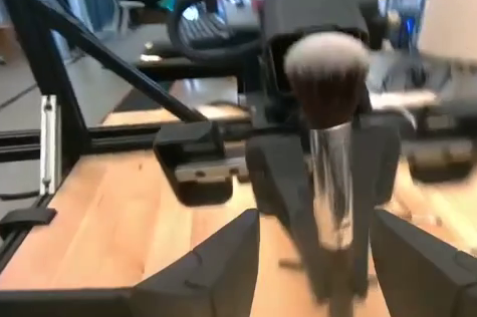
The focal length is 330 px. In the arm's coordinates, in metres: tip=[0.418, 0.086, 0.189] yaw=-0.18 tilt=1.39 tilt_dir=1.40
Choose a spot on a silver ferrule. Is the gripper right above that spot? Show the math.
Silver ferrule: pixel (330, 140)
Going straight down, the gripper lands at: (315, 283)
Offset right in the picture ≈ 0.005 m
Offset up in the picture ≈ 0.011 m
Picture right, in the arm's axes = (cos(yaw), sin(yaw)) = (cos(-0.18), sin(-0.18)) = (0.984, -0.179)
Picture up, in the arm's axes = (-sin(yaw), cos(yaw)) = (0.179, 0.984)
Move = offset right * picture right + offset up * picture up = 0.005 * (0.984, -0.179) + 0.011 * (0.179, 0.984) = (0.007, 0.010) m
Goal = tip + move = (0.418, 0.086) + (0.007, 0.010) = (0.425, 0.096) m
Distance to move = sqrt(0.007^2 + 0.010^2) = 0.012 m
Lined up (within 0.02 m)? 0.012 < 0.02, so yes
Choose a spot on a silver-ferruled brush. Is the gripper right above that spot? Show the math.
Silver-ferruled brush: pixel (327, 58)
Going straight down, the gripper lands at: (315, 283)
Offset right in the picture ≈ 0.003 m
Offset up in the picture ≈ 0.011 m
Picture right, in the arm's axes = (cos(yaw), sin(yaw)) = (cos(-0.18), sin(-0.18)) = (0.984, -0.179)
Picture up, in the arm's axes = (-sin(yaw), cos(yaw)) = (0.179, 0.984)
Move = offset right * picture right + offset up * picture up = 0.003 * (0.984, -0.179) + 0.011 * (0.179, 0.984) = (0.005, 0.010) m
Goal = tip + move = (0.418, 0.086) + (0.005, 0.010) = (0.423, 0.096) m
Distance to move = sqrt(0.005^2 + 0.010^2) = 0.011 m
Lined up (within 0.02 m)? 0.011 < 0.02, so yes
